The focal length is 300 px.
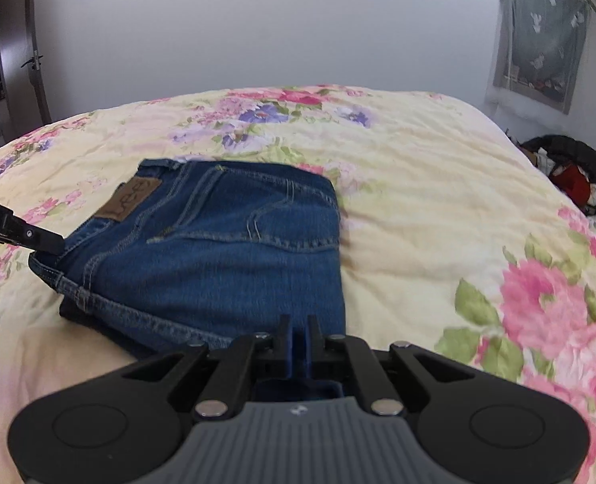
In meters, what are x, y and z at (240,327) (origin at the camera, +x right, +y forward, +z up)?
(-0.033, 0.167, -0.049)

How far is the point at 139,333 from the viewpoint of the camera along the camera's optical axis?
0.168 metres

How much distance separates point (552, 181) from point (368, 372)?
2284 millimetres

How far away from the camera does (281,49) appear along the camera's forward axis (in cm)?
158.9

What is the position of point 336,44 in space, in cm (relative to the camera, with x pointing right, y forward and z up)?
(23.1, 155.0, 122.4)

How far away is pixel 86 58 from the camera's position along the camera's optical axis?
156.2cm

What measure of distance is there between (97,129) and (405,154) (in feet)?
2.532

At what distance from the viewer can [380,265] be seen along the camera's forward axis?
10.69 inches

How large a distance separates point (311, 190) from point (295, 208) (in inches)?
1.85

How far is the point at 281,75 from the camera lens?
1703 mm

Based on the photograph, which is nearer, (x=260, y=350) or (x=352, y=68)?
(x=260, y=350)

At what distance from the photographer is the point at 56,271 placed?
19.2 centimetres

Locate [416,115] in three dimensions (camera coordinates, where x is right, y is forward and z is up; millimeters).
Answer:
(259, 582, 280)

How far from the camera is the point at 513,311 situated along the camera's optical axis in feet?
0.721

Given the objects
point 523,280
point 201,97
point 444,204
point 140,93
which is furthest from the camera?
point 140,93

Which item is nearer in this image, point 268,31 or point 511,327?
point 511,327

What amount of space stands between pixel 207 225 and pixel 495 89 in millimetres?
2278

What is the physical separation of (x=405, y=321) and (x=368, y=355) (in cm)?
15.9

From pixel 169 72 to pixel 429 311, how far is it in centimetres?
216.9

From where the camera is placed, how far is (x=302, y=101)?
2.155 feet

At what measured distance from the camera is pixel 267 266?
0.655 ft

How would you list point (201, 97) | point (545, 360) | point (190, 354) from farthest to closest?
point (201, 97), point (545, 360), point (190, 354)
